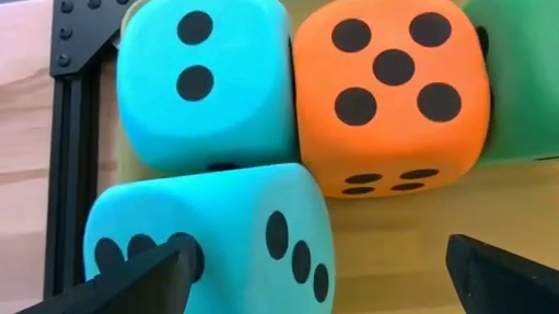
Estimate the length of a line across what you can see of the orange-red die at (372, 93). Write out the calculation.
Real span ≈ 7.8 cm
Edge pixels: (295, 100), (489, 84)
Apparent span = √((489 − 295)² + (100 − 84)²) = 195 px
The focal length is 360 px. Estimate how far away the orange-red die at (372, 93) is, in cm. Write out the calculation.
Distance = focal length × real span / apparent span = 360 × 7.8 / 195 = 14.4 cm
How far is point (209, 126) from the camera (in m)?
0.146
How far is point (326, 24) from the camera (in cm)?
14.9
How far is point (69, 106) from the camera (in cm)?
23.3
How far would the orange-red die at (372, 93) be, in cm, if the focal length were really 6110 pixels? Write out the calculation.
Distance = focal length × real span / apparent span = 6110 × 7.8 / 195 = 244.4 cm
